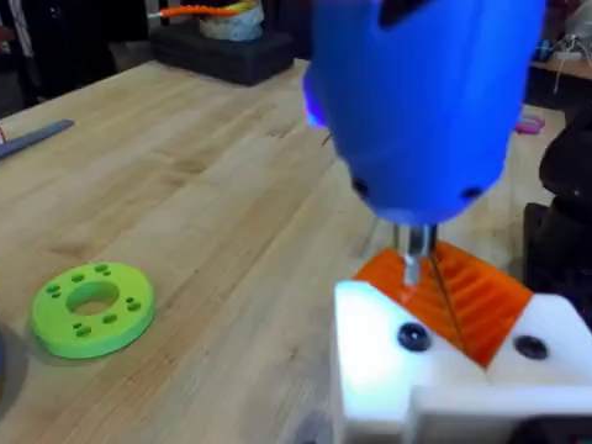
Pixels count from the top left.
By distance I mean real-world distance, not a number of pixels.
**How far is pixel (105, 280) located from pixel (537, 263)?**
roughly 391 mm

**Pixel (428, 202): more than 160 mm from the lens or not? (Y/N)**
N

**depth of pixel (238, 176)**
roughly 555 mm

**Who's closer to the camera, pixel (360, 167) or pixel (537, 263)?**
pixel (360, 167)

**i need the depth for pixel (337, 17)**
roughly 84 mm

